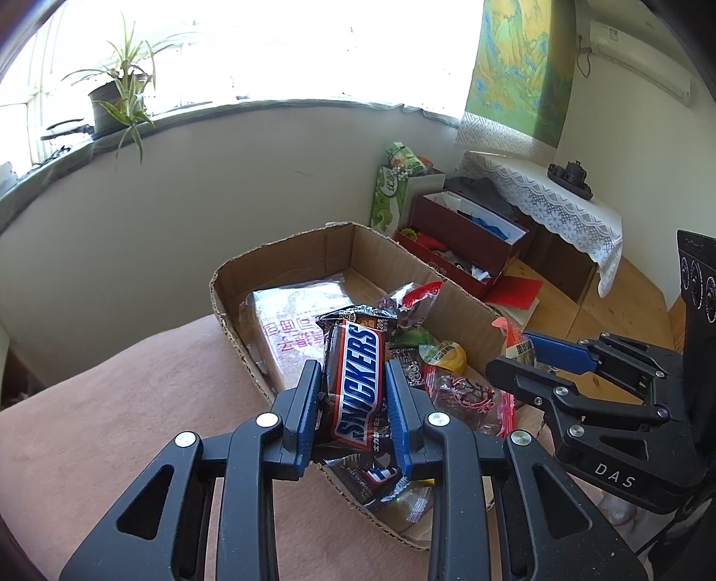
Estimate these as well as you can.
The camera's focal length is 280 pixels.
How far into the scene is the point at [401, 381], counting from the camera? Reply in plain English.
10.1 centimeters from the camera.
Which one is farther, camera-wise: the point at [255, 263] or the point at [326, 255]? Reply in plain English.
The point at [326, 255] lies farther out.
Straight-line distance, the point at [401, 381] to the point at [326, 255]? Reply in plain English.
Around 21.6 centimeters, point to point.
